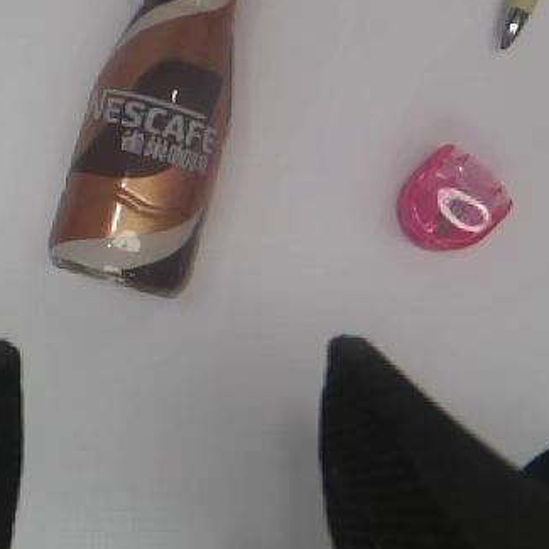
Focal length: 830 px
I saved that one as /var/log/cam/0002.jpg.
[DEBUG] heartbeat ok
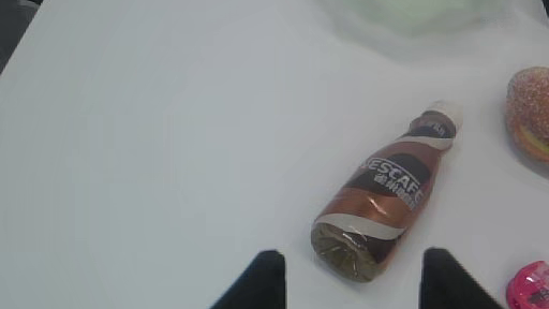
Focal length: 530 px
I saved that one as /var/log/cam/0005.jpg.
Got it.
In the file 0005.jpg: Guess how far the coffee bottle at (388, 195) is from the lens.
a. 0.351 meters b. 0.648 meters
a
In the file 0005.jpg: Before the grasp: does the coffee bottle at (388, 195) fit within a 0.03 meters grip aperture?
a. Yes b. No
b
